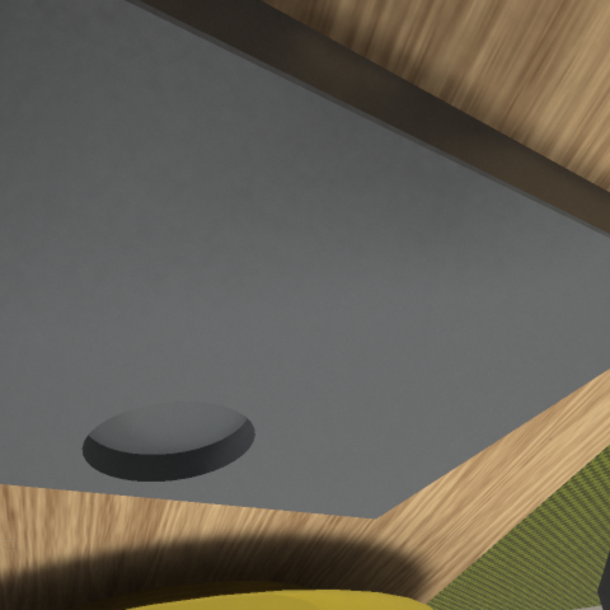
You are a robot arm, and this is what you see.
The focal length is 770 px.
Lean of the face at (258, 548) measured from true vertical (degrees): 90
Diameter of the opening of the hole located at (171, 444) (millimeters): 37
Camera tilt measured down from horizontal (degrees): 36
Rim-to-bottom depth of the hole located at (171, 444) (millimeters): 7
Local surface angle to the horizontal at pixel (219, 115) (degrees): 0
